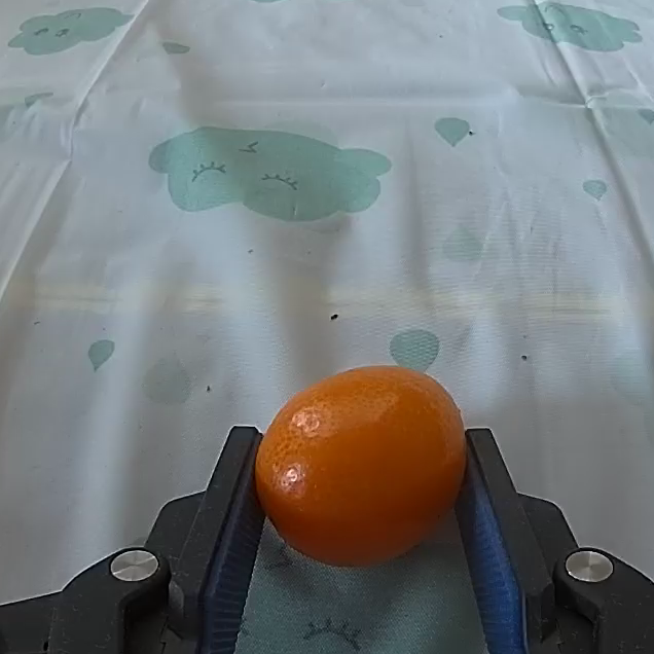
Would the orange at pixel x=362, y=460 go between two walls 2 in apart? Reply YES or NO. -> YES
